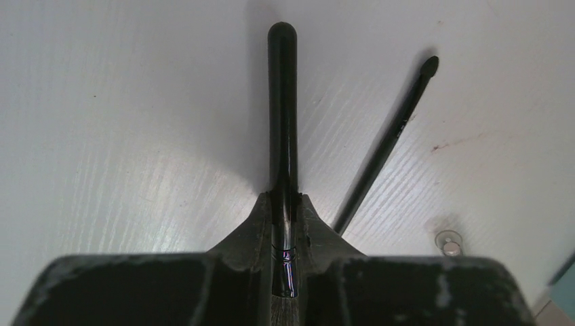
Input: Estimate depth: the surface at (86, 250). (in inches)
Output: I'd say 6.0 inches.
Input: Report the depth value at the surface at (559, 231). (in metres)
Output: Close to 0.208 metres.
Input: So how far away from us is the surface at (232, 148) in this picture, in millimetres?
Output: The depth is 134 millimetres.
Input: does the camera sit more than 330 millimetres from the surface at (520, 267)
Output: No.
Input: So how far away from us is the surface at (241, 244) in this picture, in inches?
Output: Depth: 3.2 inches.
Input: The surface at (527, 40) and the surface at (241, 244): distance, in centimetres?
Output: approx 14.9 centimetres
